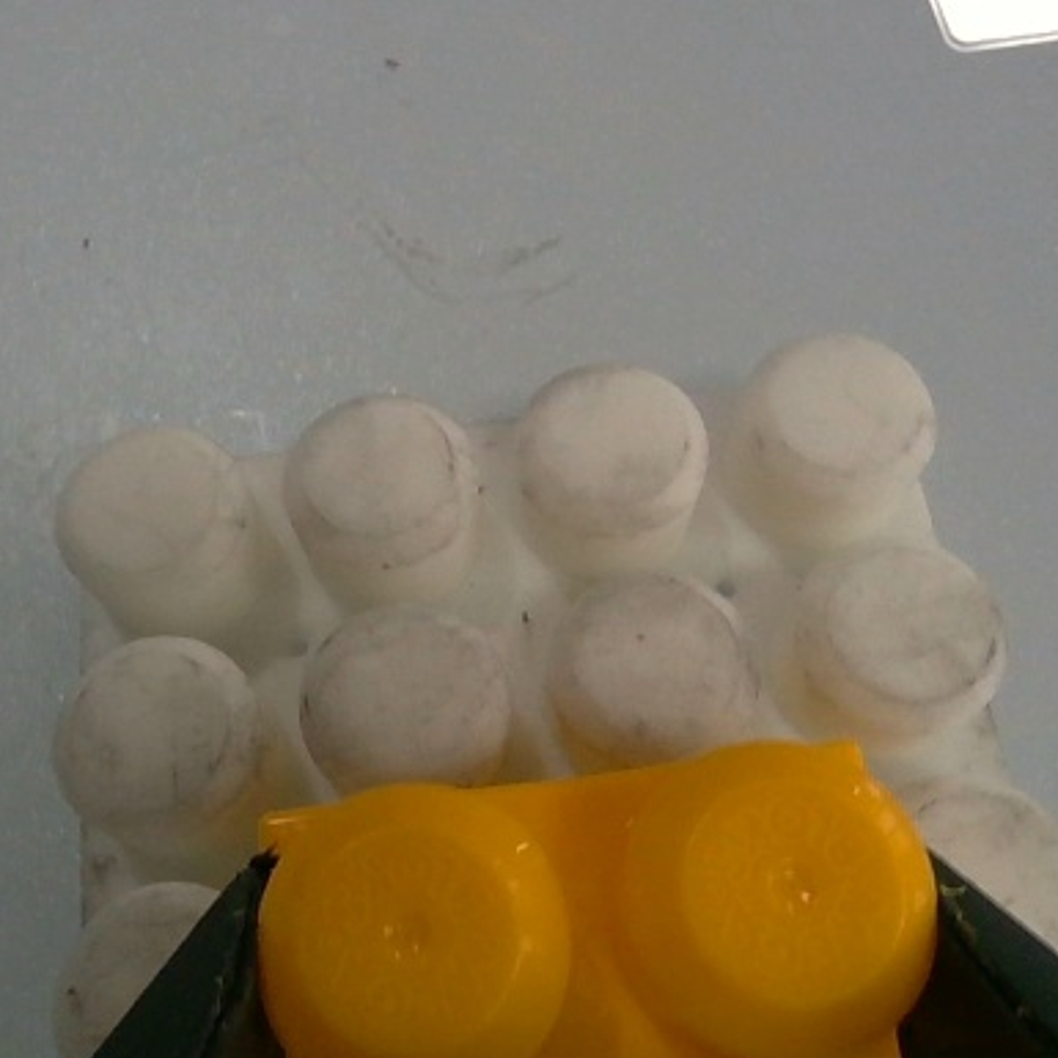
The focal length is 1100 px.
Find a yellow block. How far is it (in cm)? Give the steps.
Pixel: (713, 919)
Endpoints: (261, 973), (932, 893)
Apparent size = sqrt((932 - 261)**2 + (973 - 893)**2) = 676 px
Actual size ~ 5.3 cm
Distance = focal length * actual size / apparent size = 1100 * 5.3 / 676 = 8.6 cm
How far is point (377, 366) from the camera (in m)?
0.187
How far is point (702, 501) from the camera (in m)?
0.139
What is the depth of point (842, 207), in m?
0.194
